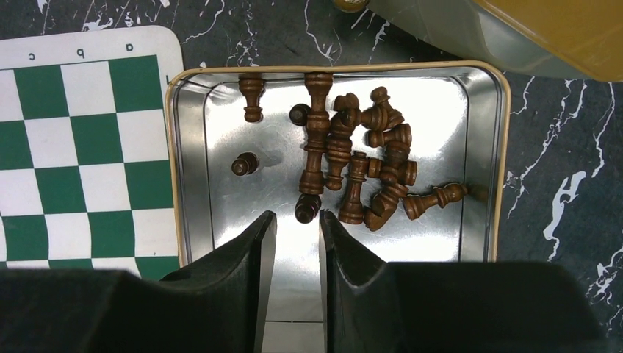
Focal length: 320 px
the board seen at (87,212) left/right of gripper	left
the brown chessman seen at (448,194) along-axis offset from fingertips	4.4 cm
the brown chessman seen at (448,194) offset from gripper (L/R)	9.9 cm right
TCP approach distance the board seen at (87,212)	5.9 cm
